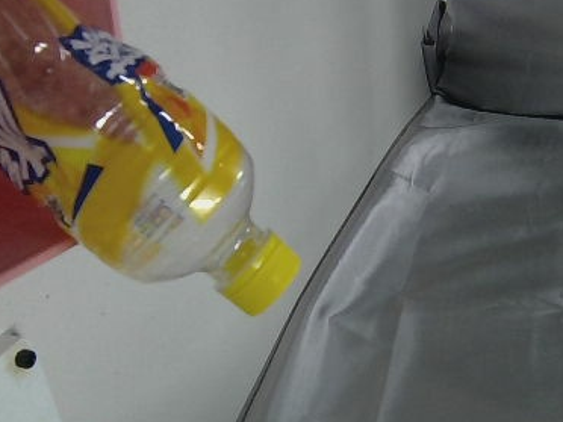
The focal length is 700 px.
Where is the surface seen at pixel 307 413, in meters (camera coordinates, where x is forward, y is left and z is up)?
(0.655, -0.025, -0.191)

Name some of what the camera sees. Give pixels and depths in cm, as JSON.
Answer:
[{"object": "bottle", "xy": [73, 145], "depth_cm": 23.5}]

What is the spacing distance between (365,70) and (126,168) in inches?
28.67

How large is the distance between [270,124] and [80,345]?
0.309 meters

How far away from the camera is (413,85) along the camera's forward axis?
1.145m

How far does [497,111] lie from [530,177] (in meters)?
0.285

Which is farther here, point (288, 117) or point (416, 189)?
point (416, 189)

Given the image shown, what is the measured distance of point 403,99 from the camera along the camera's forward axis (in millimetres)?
1097

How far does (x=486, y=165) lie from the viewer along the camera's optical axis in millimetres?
1031

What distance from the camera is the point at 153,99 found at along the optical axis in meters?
0.240

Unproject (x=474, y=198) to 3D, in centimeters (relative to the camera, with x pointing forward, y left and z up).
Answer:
(95.5, -26.8, 1.7)

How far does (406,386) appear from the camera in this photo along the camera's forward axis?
669mm

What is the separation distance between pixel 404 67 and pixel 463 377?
1.869 feet

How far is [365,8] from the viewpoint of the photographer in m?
0.900

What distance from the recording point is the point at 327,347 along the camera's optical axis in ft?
2.396

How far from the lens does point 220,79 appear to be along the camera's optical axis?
58.6 centimetres

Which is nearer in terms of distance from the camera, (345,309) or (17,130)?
(17,130)

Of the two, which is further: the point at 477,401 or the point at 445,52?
the point at 445,52
